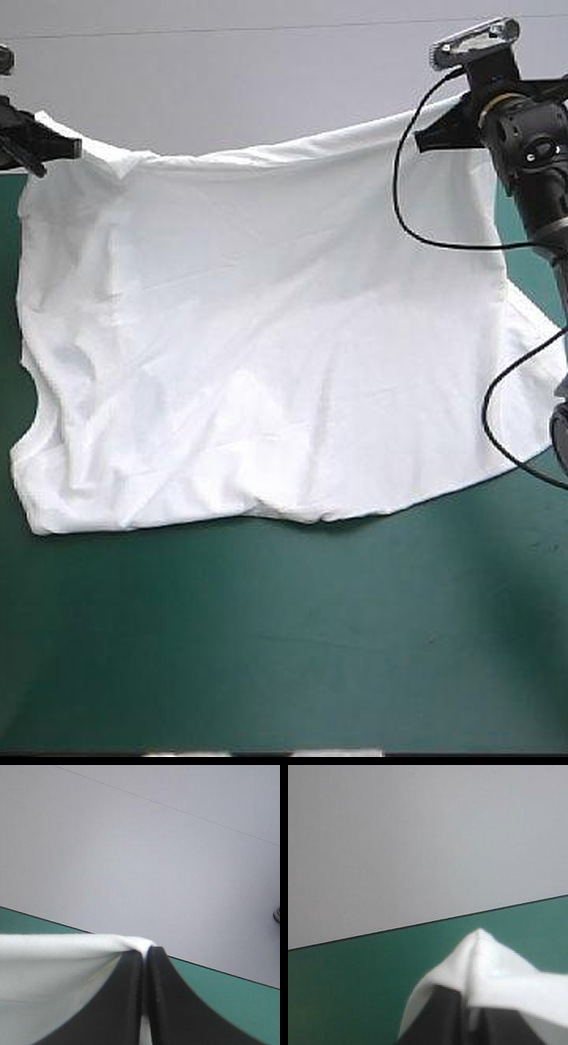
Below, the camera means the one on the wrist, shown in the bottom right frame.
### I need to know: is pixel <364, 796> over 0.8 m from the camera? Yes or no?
no

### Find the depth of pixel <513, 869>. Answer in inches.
16.0 in

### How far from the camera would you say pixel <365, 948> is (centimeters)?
37.3 cm

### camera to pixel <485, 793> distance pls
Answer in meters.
0.481 m

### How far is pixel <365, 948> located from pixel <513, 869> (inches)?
6.8 in

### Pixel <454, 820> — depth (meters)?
0.461 m

